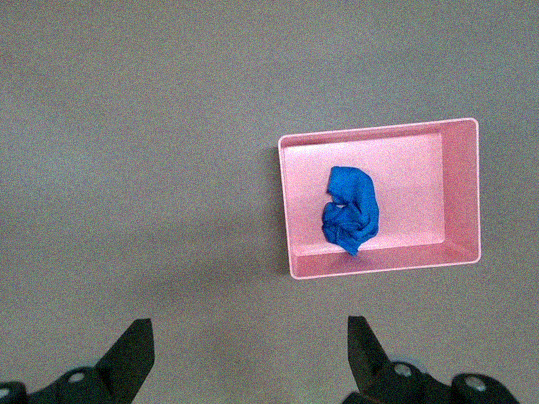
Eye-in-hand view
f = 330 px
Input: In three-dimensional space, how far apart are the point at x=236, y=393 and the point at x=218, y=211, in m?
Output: 0.395 m
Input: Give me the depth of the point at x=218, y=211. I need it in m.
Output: 0.645 m
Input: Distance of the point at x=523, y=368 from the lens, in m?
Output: 0.670 m
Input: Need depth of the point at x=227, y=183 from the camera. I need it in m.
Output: 0.638 m
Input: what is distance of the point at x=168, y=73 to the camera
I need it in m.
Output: 0.614 m
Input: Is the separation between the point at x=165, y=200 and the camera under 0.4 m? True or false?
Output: False
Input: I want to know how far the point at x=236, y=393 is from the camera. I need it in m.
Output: 0.697 m
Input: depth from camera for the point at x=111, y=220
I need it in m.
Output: 0.655 m
